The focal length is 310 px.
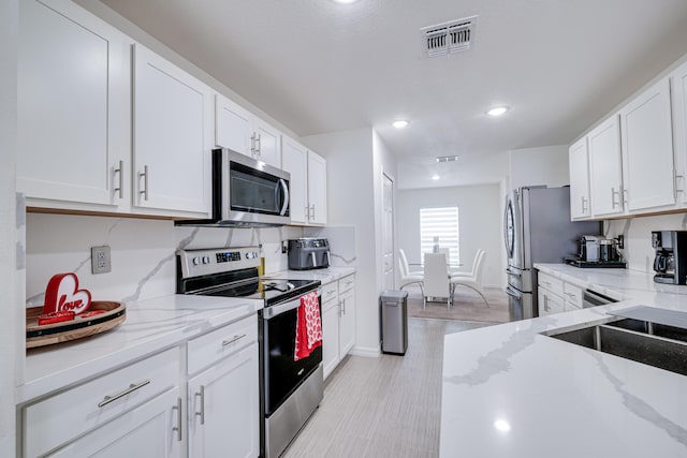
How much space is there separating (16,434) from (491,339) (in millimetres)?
1313

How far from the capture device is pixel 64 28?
1085mm

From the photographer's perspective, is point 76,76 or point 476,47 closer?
point 76,76

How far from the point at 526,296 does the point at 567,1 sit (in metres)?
2.74

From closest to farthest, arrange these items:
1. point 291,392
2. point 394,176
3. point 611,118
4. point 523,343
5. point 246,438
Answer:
point 523,343 < point 246,438 < point 291,392 < point 611,118 < point 394,176

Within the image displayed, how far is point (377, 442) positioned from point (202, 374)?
3.93 ft

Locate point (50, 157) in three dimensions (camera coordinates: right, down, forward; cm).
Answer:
(-97, -24, 103)

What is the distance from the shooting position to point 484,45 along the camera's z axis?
187cm

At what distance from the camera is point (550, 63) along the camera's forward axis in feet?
6.82

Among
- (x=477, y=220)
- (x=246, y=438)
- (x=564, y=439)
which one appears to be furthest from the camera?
(x=477, y=220)

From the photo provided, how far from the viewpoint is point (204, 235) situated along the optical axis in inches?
81.9

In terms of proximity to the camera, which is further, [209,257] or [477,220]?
[477,220]

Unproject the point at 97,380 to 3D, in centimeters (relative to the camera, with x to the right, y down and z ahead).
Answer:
(-70, 43, 88)

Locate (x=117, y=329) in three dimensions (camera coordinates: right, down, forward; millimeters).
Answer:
(-826, 369, 1138)

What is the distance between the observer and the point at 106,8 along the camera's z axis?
4.98 ft

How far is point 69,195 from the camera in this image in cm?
108

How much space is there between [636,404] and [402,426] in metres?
1.67

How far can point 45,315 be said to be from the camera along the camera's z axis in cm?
102

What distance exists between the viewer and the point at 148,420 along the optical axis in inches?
40.8

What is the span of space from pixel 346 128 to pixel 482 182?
478 centimetres

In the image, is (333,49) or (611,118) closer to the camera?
(333,49)

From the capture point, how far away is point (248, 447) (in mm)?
1528

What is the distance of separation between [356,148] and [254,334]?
2274mm
